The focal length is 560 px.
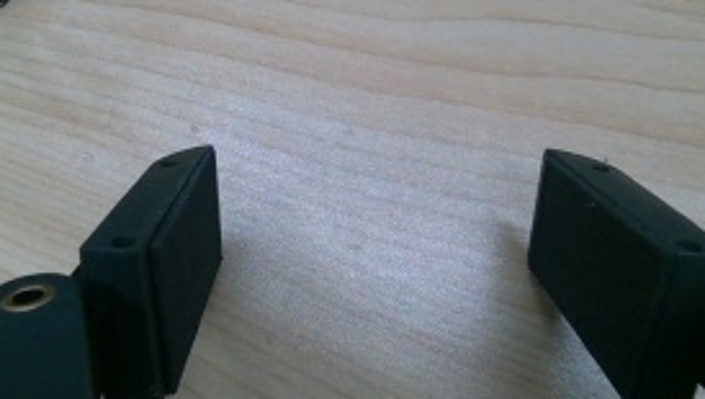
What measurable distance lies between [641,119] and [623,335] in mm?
70

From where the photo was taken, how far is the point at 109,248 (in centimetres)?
6.4

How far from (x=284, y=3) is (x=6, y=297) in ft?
0.322

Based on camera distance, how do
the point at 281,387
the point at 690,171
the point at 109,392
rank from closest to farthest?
1. the point at 109,392
2. the point at 281,387
3. the point at 690,171

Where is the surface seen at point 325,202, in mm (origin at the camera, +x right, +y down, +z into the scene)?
(-6, 0, 114)

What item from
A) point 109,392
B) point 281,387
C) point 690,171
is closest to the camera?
point 109,392

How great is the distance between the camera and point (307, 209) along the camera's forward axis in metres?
0.113

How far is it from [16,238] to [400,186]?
0.251 ft

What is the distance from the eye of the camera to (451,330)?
4.08 inches

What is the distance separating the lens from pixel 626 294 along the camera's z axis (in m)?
0.073

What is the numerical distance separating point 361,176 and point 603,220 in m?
0.052

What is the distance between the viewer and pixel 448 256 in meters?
0.110

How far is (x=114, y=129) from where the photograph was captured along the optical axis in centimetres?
11.9

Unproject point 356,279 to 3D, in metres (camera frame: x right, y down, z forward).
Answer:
(0.001, 0.015, 0.107)

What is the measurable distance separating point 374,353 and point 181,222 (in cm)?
4.5

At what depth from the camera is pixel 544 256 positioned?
9.8cm

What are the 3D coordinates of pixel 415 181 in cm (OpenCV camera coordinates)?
(1.3, -0.4, 11.6)

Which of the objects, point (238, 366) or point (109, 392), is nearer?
point (109, 392)

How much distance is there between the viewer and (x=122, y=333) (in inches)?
2.61

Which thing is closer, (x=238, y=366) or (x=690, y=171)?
(x=238, y=366)

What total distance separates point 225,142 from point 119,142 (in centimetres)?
2.3

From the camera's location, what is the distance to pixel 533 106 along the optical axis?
0.413ft
